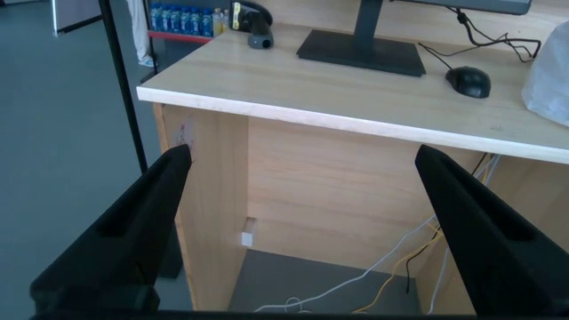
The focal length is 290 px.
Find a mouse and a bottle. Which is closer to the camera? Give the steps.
Mouse: at (468, 79), depth ≈ 46.3 cm
Bottle: at (206, 18), depth ≈ 167.6 cm
Compare the depths: 46.3 < 167.6
Closer: mouse
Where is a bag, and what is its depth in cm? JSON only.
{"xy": [546, 89], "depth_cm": 42.1}
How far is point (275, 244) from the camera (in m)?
1.288
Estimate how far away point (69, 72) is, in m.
2.248
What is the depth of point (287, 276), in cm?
123.2
